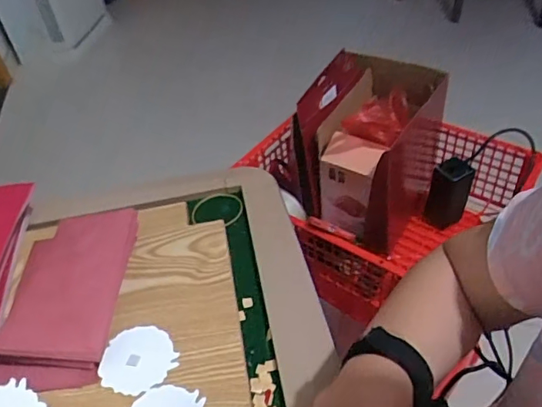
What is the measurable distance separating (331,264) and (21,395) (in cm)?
49.0

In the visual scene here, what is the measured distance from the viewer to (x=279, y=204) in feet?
2.07

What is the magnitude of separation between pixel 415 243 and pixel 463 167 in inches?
5.85

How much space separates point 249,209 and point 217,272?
0.12 metres

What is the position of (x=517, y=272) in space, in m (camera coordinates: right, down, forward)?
(0.166, 0.046, 0.342)

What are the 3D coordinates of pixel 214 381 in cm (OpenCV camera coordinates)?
(-5.0, 15.7, 44.9)

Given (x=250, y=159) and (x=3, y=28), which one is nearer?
(x=250, y=159)

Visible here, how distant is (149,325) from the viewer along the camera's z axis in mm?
495

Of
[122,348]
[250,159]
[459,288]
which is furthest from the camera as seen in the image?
[250,159]

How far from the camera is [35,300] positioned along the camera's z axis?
0.49 meters

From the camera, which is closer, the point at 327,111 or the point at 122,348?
the point at 122,348

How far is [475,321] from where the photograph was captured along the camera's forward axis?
395mm

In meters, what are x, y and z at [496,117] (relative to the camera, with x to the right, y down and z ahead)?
(0.379, -0.144, 0.855)

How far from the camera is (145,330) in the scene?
0.49 m

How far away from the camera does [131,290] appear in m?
0.52

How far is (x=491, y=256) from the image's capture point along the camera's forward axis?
35.3 centimetres

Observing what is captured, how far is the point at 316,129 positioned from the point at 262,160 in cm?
17.4

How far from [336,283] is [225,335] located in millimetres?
387

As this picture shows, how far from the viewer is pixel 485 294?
39.0cm

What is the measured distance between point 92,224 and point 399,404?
37.6cm

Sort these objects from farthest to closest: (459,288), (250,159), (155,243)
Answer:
(250,159) > (155,243) > (459,288)

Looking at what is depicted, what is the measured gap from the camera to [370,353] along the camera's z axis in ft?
1.13

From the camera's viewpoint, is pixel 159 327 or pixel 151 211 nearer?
pixel 159 327
